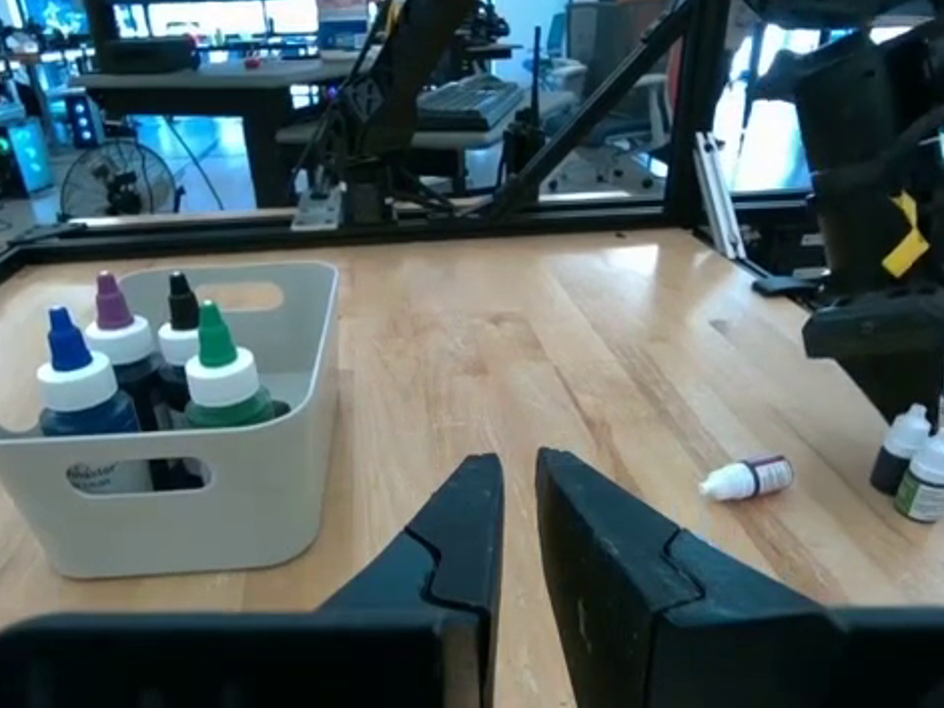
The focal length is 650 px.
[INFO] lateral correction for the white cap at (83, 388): Left
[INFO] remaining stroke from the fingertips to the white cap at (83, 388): 13.8cm
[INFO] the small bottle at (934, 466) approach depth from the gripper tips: 16.8cm
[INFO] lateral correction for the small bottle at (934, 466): Right
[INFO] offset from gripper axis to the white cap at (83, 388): 15.6cm left, then 4.4cm down
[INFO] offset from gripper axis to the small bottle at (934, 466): 21.4cm right, then 9.6cm down
